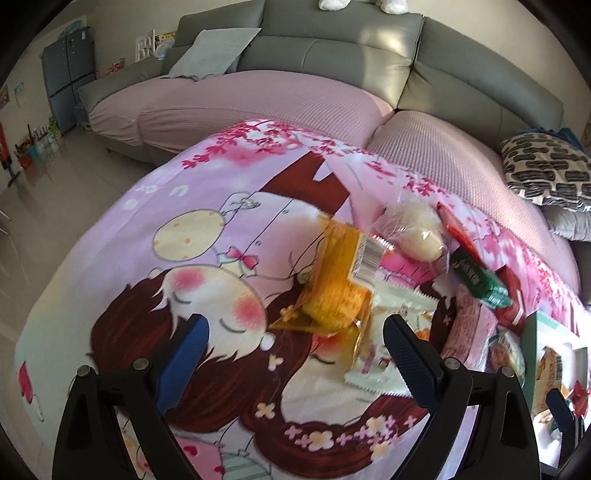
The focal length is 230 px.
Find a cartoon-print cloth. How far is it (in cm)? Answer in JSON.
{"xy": [207, 229], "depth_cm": 19.3}
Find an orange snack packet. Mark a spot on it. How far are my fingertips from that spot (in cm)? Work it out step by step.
Where the fingertips would meet: at (294, 313), depth: about 13.1 cm
Orange snack packet: at (338, 284), depth: about 13.9 cm
Ahead = object depth - fingertip depth = 13.9 - 13.1 = 0.8 cm
Right of the fingertips: about 2.8 cm
Down from the fingertips: about -1.6 cm
Distance = sqrt(ahead^2 + right^2 + down^2) = sqrt(0.8^2 + 2.8^2 + (-1.6)^2) = 3.3 cm
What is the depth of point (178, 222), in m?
0.195
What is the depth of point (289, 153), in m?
0.282
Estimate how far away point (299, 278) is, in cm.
18.3
